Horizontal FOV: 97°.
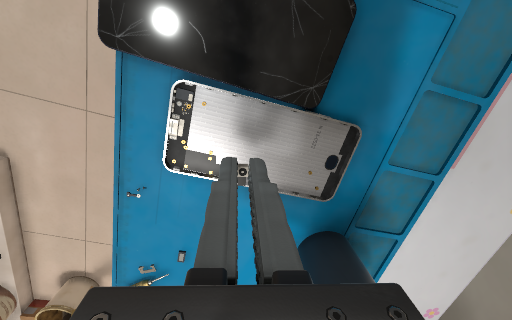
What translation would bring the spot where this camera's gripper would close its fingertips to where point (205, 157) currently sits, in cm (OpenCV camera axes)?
(-3.4, -0.8, 2.8)

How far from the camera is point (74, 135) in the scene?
32.48 inches

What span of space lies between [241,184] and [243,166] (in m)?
0.018

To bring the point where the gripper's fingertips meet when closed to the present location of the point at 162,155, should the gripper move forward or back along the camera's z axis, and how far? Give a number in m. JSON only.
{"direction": "forward", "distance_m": 0.026}

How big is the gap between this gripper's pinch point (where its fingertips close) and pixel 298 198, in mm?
80

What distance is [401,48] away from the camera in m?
0.172

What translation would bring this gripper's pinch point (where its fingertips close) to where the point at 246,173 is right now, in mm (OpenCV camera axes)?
(3, 4, -5)

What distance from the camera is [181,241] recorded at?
23.2 cm

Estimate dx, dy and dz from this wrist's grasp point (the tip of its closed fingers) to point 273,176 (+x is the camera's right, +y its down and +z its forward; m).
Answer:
(0.026, 0.009, 0.040)

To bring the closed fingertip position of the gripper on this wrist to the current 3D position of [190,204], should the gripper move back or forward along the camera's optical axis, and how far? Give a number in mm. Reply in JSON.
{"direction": "forward", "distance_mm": 47}

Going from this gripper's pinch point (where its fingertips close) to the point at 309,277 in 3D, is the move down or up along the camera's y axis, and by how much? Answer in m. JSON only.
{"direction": "down", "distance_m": 0.032}

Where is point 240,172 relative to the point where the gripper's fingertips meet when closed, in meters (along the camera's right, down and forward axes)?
(-0.001, 0.003, -0.006)

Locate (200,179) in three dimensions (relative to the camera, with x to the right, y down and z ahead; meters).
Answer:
(-0.050, 0.018, 0.205)

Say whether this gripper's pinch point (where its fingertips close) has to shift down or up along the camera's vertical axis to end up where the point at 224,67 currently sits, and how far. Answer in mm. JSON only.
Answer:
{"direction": "up", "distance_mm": 71}

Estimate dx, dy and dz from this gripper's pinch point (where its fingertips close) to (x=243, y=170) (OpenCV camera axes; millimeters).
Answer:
(1, 2, -6)

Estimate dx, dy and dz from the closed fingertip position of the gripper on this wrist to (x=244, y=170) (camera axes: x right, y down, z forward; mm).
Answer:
(2, 2, -6)

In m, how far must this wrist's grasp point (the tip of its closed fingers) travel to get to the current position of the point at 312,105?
0.073

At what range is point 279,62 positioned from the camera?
0.534 ft
